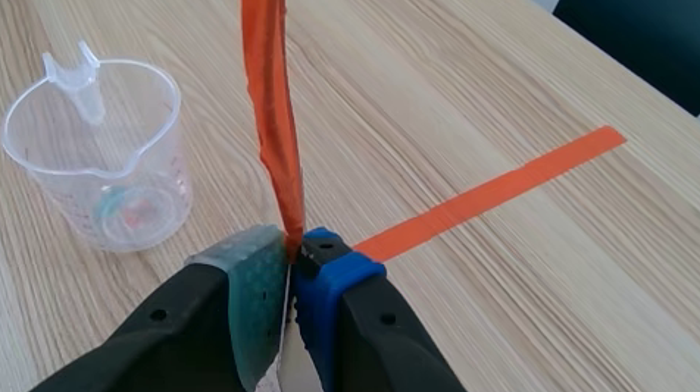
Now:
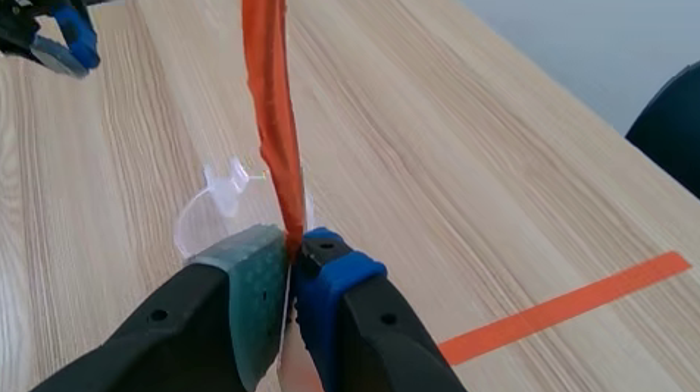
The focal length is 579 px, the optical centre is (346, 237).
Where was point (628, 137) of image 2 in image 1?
[556, 13]
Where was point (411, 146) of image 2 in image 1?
[311, 34]
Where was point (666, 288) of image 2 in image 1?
[601, 165]
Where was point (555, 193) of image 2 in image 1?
[475, 73]
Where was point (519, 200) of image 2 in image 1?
[436, 84]
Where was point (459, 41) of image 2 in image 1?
out of view
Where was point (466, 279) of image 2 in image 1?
[380, 173]
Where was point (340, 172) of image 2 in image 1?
[230, 67]
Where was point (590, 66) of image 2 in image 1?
out of view
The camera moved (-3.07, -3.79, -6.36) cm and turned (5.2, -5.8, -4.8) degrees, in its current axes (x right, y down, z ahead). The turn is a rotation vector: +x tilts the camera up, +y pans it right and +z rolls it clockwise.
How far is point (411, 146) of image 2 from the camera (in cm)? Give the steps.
Match in image 1: (311, 34)
Lens distortion: small
Corrected for the turn = (311, 34) rotated by (-5.2, 5.8, 4.8) degrees = (384, 92)
Disparity in y = 92 − 146 = -54 px
Pixels from centre = 92 − 237 = -145 px
Depth = (focal length × move down − pixels from centre × move ahead) / disparity = (579 × (-3.79) − (-145) × (-6.36)) / (-54) = (-2194.41 − 922.2) / (-54) = -3116.61 / (-54) = 57.7 cm
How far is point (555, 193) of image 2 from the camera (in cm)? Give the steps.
Match in image 1: (475, 73)
Lens distortion: small
Corrected for the turn = (475, 73) rotated by (-5.2, 5.8, 4.8) degrees = (546, 138)
Disparity in y = 138 − 193 = -55 px
Pixels from centre = 138 − 237 = -99 px
Depth = (focal length × move down − pixels from centre × move ahead) / disparity = (579 × (-3.79) − (-99) × (-6.36)) / (-55) = (-2194.41 − 629.64) / (-55) = -2824.05 / (-55) = 51.3 cm
